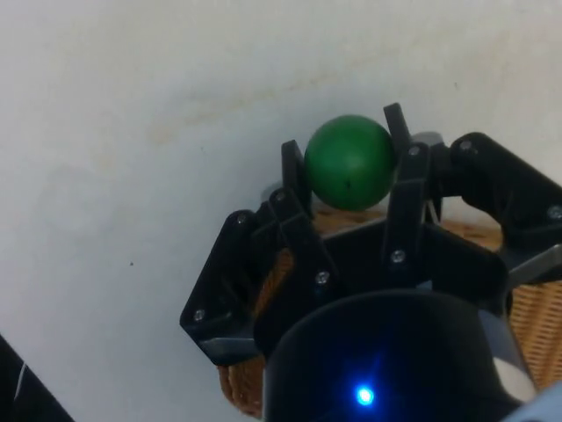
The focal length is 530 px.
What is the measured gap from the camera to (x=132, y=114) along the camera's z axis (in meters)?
0.367

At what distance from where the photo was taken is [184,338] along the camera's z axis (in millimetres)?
470

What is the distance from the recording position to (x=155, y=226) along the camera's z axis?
1.354ft

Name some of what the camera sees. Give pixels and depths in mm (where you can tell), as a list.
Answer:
- green ball (349, 162)
- brown wicker basket (530, 308): 387 mm

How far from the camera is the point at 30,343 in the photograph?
0.504 metres

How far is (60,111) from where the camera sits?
375 mm

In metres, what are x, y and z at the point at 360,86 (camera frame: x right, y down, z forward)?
(0.048, -0.083, 0.333)

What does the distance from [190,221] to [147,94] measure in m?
0.100

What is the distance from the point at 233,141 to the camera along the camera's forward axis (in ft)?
1.201

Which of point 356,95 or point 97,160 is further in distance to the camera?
point 97,160

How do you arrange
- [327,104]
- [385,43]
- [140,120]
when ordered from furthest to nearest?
[140,120] > [327,104] > [385,43]

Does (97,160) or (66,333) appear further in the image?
(66,333)

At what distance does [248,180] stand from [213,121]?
0.048 meters

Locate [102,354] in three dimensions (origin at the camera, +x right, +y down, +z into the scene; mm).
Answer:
(-167, 124, 497)

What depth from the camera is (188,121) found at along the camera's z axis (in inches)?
14.31

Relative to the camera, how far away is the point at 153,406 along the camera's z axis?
52.2cm

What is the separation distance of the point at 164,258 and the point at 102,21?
180 mm

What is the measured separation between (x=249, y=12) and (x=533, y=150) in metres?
0.195
